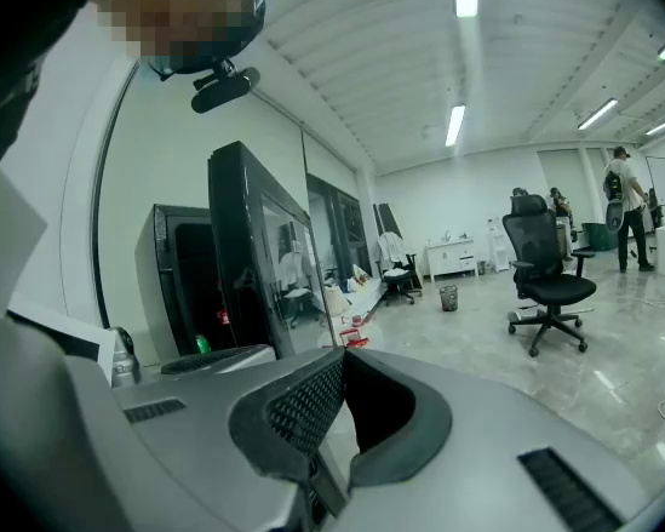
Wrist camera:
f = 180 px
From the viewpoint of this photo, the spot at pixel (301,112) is 173.5 cm away.
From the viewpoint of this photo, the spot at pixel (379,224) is 349.3 cm away.
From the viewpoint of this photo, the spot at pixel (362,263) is 340.9 cm away.
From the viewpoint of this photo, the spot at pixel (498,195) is 289.1 cm away.
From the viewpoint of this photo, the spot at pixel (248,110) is 124.3 cm away.
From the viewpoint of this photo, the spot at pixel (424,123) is 241.3 cm away.
